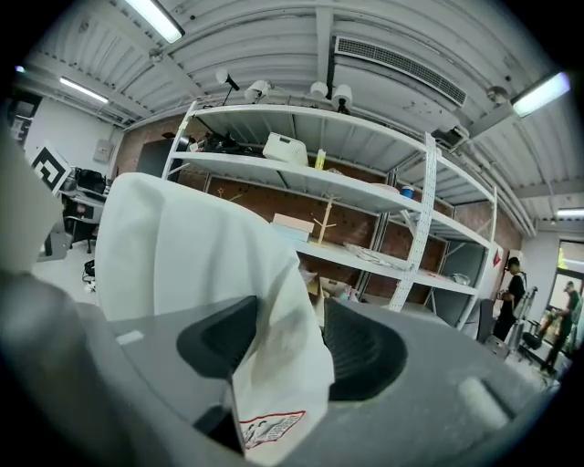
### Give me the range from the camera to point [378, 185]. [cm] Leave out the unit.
69.5

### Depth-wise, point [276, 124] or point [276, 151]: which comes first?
point [276, 151]

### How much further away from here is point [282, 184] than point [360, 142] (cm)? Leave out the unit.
37.1

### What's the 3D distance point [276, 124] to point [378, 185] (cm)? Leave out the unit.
87.5

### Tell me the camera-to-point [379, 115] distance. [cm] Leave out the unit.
105.1

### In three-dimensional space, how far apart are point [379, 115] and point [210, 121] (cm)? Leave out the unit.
170.7

